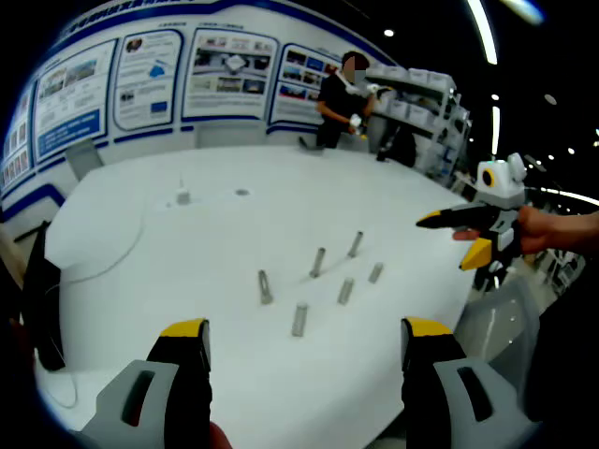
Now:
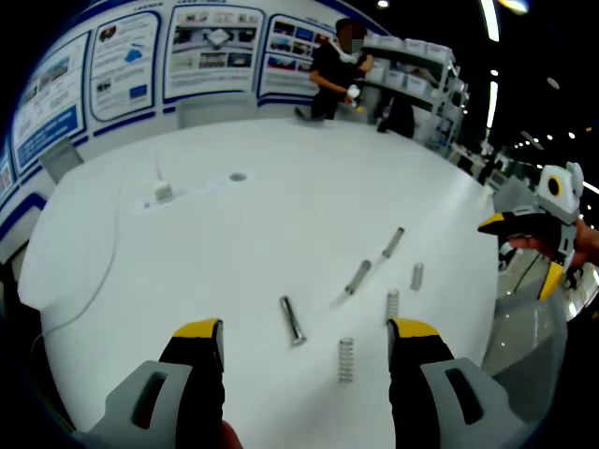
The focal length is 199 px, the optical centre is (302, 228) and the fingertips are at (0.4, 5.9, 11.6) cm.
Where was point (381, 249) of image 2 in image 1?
[347, 250]
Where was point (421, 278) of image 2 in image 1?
[379, 274]
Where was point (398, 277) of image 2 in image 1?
[358, 271]
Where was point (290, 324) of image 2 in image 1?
[263, 289]
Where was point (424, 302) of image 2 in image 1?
[381, 294]
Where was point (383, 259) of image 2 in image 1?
[348, 258]
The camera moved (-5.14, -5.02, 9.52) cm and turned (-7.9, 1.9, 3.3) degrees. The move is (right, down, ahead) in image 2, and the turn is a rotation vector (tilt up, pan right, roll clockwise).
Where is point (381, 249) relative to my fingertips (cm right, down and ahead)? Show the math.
In image 1: (347, 250)
Lens distortion: too large to triangulate
Depth ≈ 32.0 cm
Right of the camera ≈ 13.4 cm
Down from the camera ≈ 3.5 cm
Offset = (right, down, depth) - fingertips = (13.4, 3.5, 32.0) - (0.4, 5.9, 11.6) = (13.0, -2.4, 20.4) cm
Between the fingers? no
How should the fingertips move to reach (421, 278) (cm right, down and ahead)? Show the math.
In image 1: (379, 274)
Lens distortion: too large to triangulate
Depth ≈ 27.2 cm
Right of the camera ≈ 19.1 cm
Down from the camera ≈ 7.9 cm
Offset = (right, down, depth) - fingertips = (19.1, 7.9, 27.2) - (0.4, 5.9, 11.6) = (18.7, 2.0, 15.6) cm
Between the fingers? no
